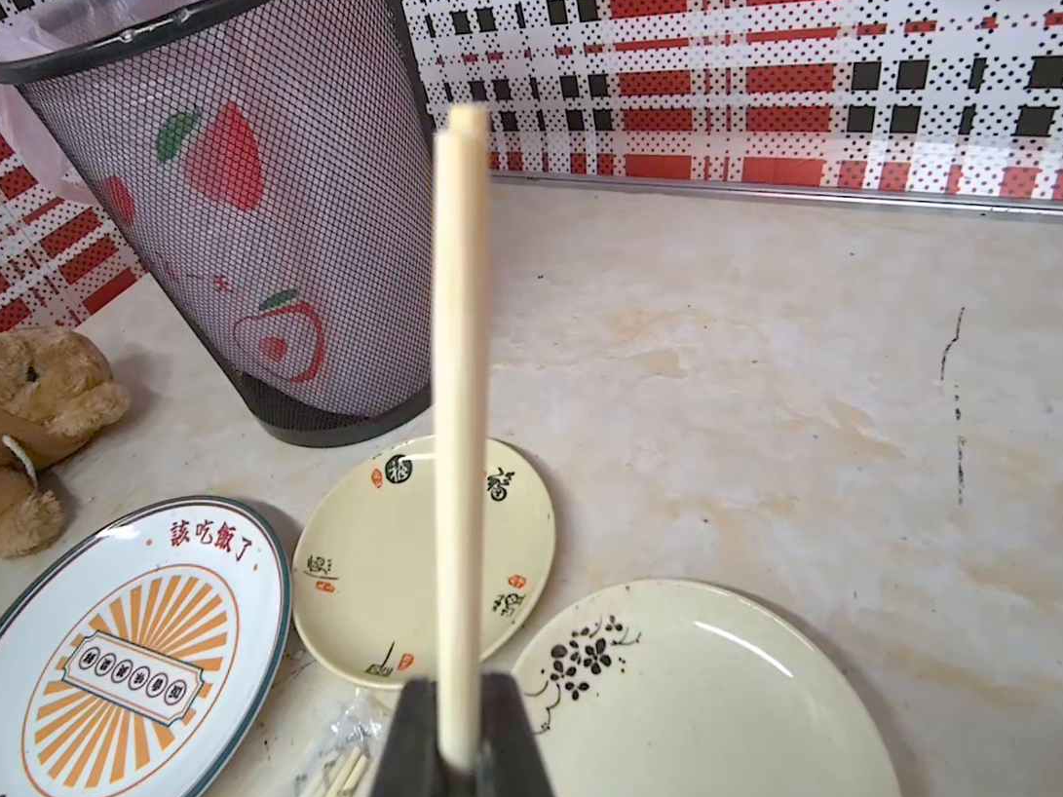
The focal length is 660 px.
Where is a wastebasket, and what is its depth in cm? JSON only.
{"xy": [235, 121], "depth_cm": 31.7}
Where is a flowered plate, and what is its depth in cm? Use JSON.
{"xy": [364, 548], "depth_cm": 39.2}
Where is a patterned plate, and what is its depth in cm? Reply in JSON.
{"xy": [111, 690], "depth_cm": 36.3}
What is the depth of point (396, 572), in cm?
37.6
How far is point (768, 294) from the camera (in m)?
0.47
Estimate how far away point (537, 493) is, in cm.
37.8
